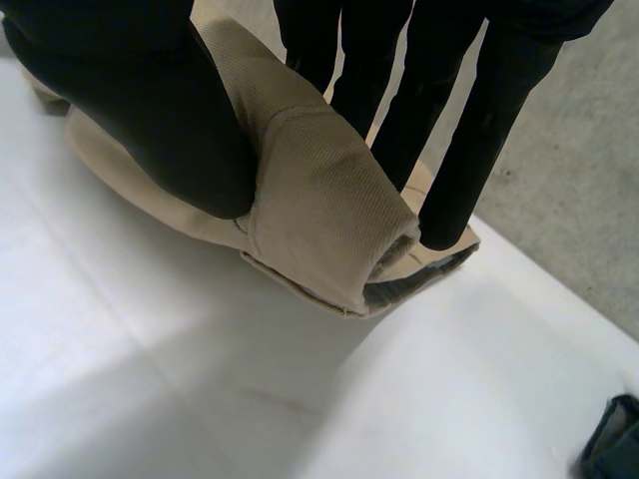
Q1. From where the camera sits, does pixel (533, 328) lie nearer than pixel (503, 218)? Return a boolean.
A1. True

Q2. From where the camera sits, does pixel (184, 283) lie nearer than pixel (456, 389)? Return a boolean.
A2. True

Q3. From where the camera sits, does pixel (536, 165) lie nearer than pixel (454, 340)? Return a boolean.
A3. False

Q4. If you measured straight from pixel (533, 328) to pixel (184, 283) with a ruler, what would you get?
A4. 0.340 m.

Q5. Give me the depth of pixel (15, 225).
A5. 0.189 m.

